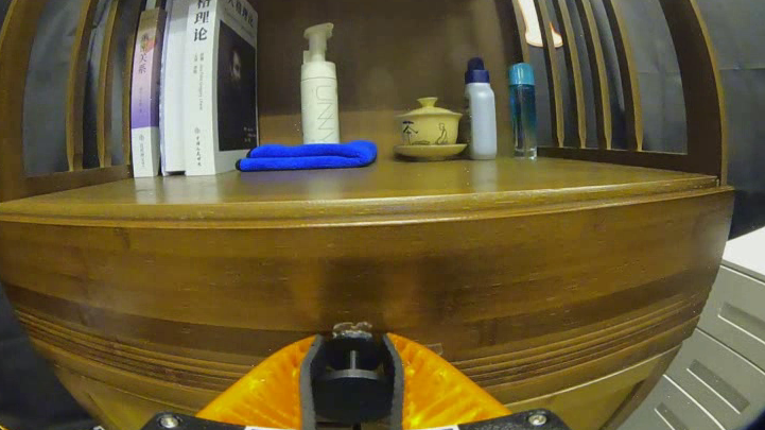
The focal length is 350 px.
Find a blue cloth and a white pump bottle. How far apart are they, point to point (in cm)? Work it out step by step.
Blue cloth: pixel (316, 155), depth ≈ 35.0 cm
White pump bottle: pixel (316, 70), depth ≈ 37.2 cm
Offset in the image plane ≈ 11.7 cm
Depth offset = 37.2 - 35.0 = 2.2 cm
Total distance = sqrt(offset in the image plane^2 + depth offset^2) = sqrt(11.7^2 + 2.2^2) = 11.9 cm
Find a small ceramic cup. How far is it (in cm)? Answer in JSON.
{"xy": [430, 123], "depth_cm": 36.7}
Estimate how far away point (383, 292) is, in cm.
15.6
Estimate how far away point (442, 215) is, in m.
0.155
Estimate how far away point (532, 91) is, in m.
0.380
